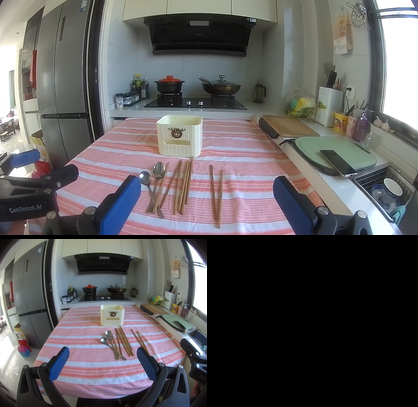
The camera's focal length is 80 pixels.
**Question:** Is the camera more than 0.2 m away from the counter at pixel x=82, y=363? Reply YES or NO.
**Answer:** YES

**Question:** How far away does the point at x=92, y=323 sit from the point where this was shot? (Unit: m)
**Answer:** 0.594

**Question:** Is the separation between the point at x=91, y=329 and the camera under 1 m? Reply YES or NO.
**Answer:** YES

**Question:** How far away from the viewer does the point at x=54, y=330 sit? (Unit: m)
**Answer:** 0.518

